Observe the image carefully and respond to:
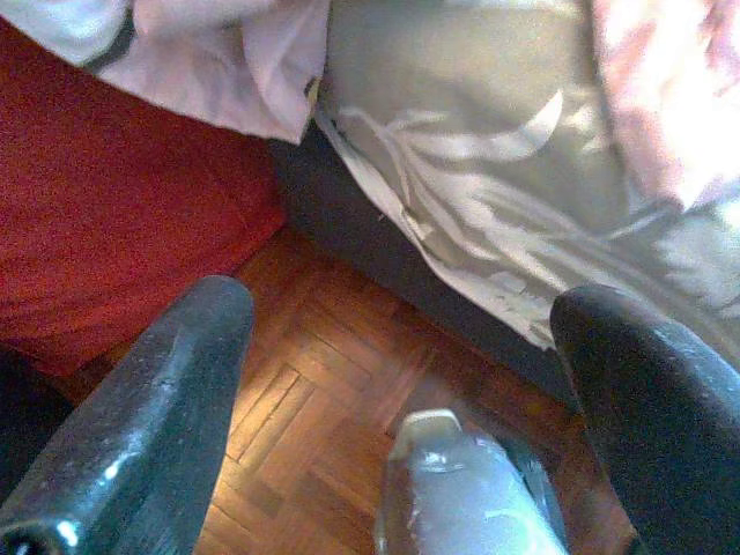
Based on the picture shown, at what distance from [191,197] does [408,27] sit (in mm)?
302

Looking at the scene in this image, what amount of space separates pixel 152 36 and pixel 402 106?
14.9 centimetres

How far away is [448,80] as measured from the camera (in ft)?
0.857

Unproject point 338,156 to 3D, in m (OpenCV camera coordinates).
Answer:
(-0.026, -0.105, 0.403)

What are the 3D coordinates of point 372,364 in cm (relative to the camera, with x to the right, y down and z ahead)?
(0.5, 10.9, 58.9)

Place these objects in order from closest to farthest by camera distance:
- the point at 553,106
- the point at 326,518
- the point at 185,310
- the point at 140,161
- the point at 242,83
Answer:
the point at 185,310, the point at 553,106, the point at 242,83, the point at 140,161, the point at 326,518

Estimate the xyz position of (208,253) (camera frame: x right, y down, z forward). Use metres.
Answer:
(-0.185, -0.028, 0.544)

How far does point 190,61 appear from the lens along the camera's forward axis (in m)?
0.271

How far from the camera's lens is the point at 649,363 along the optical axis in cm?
7.1

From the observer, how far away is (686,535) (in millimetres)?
64

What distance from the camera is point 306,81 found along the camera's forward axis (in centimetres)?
28.7

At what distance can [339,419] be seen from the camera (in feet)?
1.858

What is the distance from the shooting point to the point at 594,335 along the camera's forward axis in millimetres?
86

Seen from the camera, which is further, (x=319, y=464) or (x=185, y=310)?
(x=319, y=464)

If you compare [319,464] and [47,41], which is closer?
[47,41]

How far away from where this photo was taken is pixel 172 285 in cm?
53.9

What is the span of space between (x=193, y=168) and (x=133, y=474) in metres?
0.441

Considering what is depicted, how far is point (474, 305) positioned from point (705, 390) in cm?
41.1

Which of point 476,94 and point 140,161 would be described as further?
point 140,161

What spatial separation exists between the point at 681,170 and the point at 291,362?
1.563 ft

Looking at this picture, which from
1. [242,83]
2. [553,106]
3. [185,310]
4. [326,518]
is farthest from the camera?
[326,518]

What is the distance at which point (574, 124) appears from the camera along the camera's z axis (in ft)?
0.780

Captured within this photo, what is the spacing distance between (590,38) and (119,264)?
44.0cm
